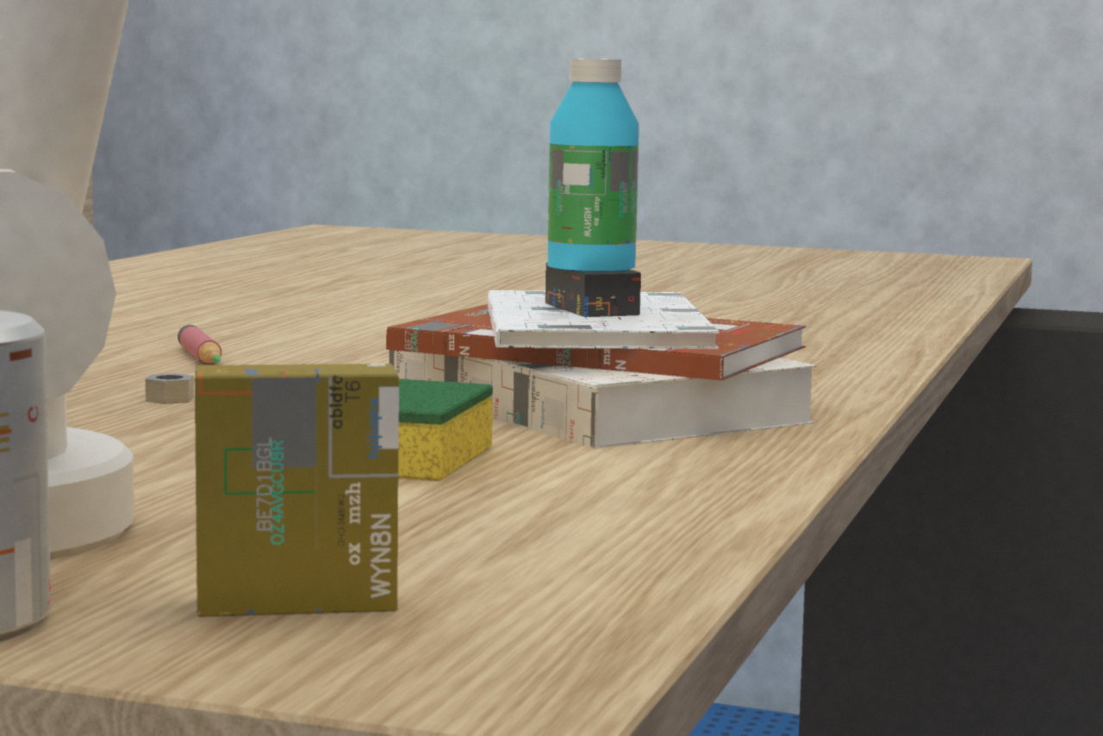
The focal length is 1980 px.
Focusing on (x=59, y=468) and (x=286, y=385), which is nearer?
(x=286, y=385)

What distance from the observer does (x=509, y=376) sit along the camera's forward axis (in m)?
1.11

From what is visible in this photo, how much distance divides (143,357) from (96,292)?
53.8cm

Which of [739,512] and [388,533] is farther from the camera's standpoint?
[739,512]

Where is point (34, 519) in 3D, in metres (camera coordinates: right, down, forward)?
(-0.182, 0.053, 0.696)

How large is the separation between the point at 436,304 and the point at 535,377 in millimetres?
552

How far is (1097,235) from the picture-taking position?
3.09 metres

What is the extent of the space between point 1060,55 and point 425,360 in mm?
2130

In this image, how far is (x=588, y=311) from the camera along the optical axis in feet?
3.72

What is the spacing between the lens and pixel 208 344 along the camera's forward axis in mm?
1293

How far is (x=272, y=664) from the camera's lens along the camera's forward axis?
0.67m

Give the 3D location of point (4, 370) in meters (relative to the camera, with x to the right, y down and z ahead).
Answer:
(-0.187, 0.001, 0.675)

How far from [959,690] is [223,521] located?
142.0 centimetres

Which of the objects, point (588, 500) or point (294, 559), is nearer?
point (294, 559)

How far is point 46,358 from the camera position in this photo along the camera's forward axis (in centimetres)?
79.4

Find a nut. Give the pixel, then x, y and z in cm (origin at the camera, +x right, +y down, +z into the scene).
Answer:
(169, 388), at (-22.3, 1.2, 115.5)

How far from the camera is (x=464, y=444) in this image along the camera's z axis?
39.09 inches

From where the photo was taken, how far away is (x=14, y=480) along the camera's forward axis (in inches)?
26.91
